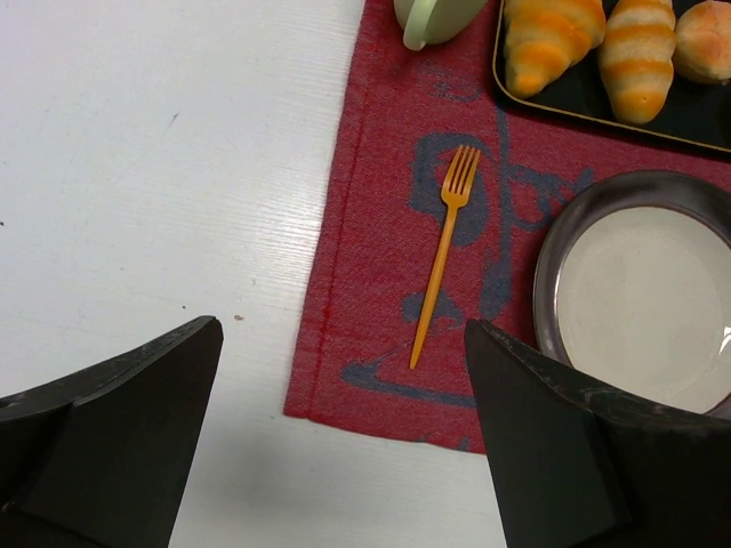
Operator: What distance is there between the red cloth near (377, 228) and pixel (648, 263)? No need to be exact.
Robot: 225 mm.
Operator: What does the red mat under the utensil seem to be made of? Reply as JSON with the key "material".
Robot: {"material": "fabric"}
Operator: Pixel (150, 381) and pixel (271, 209): distance? No need to be exact.
Robot: 264 mm.
Operator: Work out how far pixel (544, 131) is from pixel (323, 441). No need to be exact.
Robot: 308 mm.
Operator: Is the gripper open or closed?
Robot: It's open.
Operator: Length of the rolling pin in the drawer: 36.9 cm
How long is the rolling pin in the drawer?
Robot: 36.9 cm
Operator: 160 mm — is pixel (544, 131) closer than that to the camera?
Robot: No.
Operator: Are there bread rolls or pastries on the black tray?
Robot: Yes, there are.
